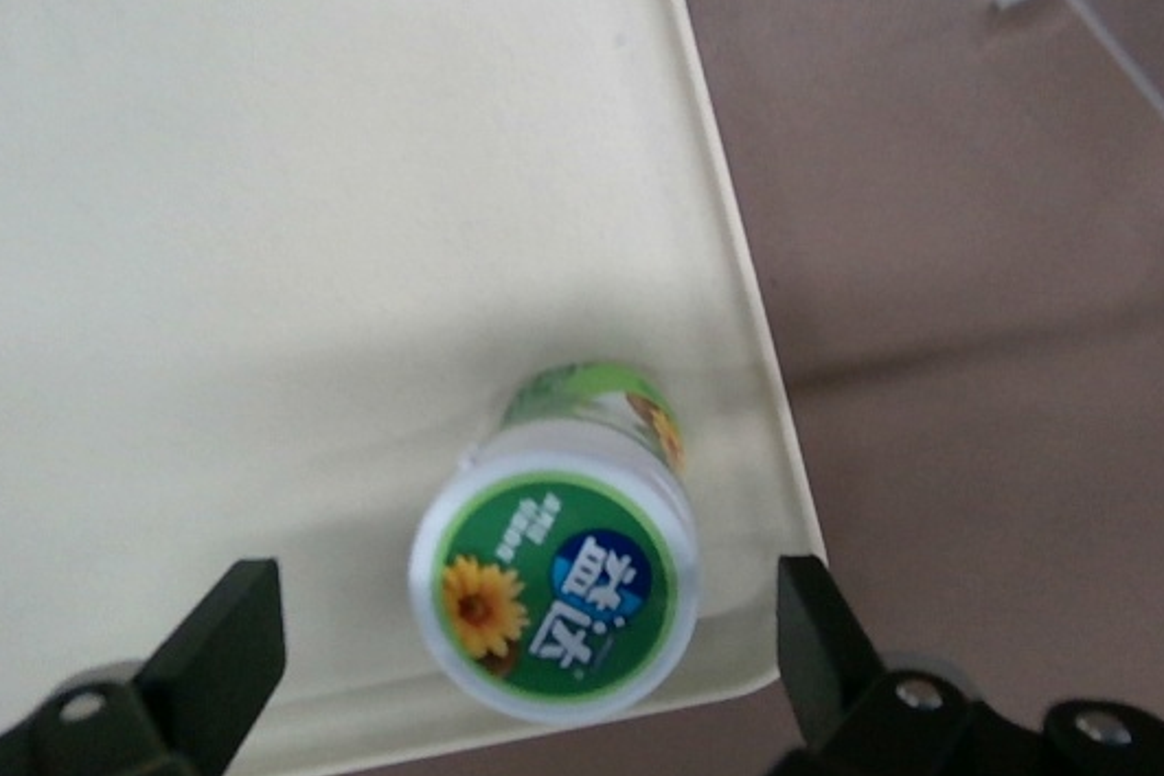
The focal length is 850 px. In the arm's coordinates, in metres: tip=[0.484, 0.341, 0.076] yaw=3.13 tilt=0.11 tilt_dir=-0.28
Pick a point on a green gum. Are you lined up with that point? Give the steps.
Green gum: at (555, 588)
Where the gripper would land: (542, 552)
Offset right in the picture ≈ 0.002 m
Offset up in the picture ≈ -0.008 m
Picture right, in the arm's axes = (cos(yaw), sin(yaw)) = (cos(3.13), sin(3.13)) = (-1.000, 0.012)
Picture up, in the arm's axes = (-sin(yaw), cos(yaw)) = (-0.012, -1.000)
Move = offset right · picture right + offset up · picture up = 0.002 · (-1.000, 0.012) + (-0.008) · (-0.012, -1.000) = (-0.002, 0.008) m
Target = tip + move = (0.484, 0.341) + (-0.002, 0.008) = (0.482, 0.349) m
Distance to move = √((-0.002)² + 0.008²) = 0.008 m
Lined up (within 0.02 m)? 0.008 < 0.02, so yes
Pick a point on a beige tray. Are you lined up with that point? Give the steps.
Beige tray: at (209, 187)
Where the gripper would land: (542, 552)
Offset right in the picture ≈ -0.107 m
Offset up in the picture ≈ 0.071 m
Picture right, in the arm's axes = (cos(yaw), sin(yaw)) = (cos(3.13), sin(3.13)) = (-1.000, 0.012)
Picture up, in the arm's axes = (-sin(yaw), cos(yaw)) = (-0.012, -1.000)
Move = offset right · picture right + offset up · picture up = -0.107 · (-1.000, 0.012) + 0.071 · (-0.012, -1.000) = (0.106, -0.072) m
Target = tip + move = (0.484, 0.341) + (0.106, -0.072) = (0.590, 0.269) m
Distance to move = √(0.106² + (-0.072)²) = 0.128 m
Lined up (within 0.02 m)? 0.128 ≥ 0.02, so no
